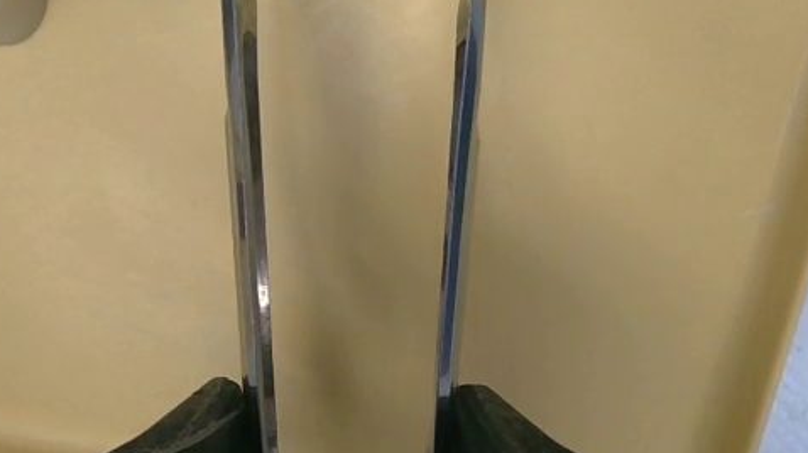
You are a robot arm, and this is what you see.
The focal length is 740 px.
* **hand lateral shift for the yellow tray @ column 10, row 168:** 8.0 centimetres to the left.
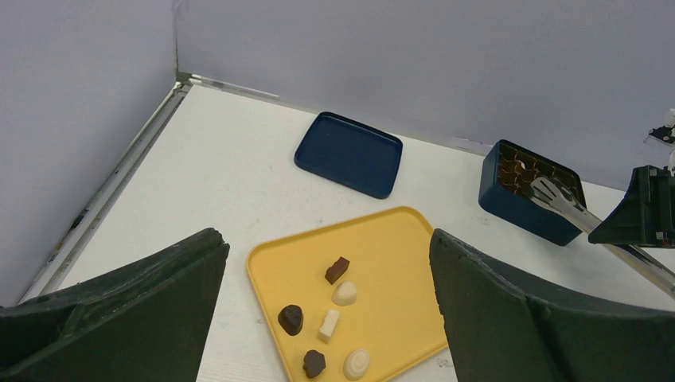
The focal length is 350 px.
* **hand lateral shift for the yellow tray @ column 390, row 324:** 7.6 centimetres to the right.
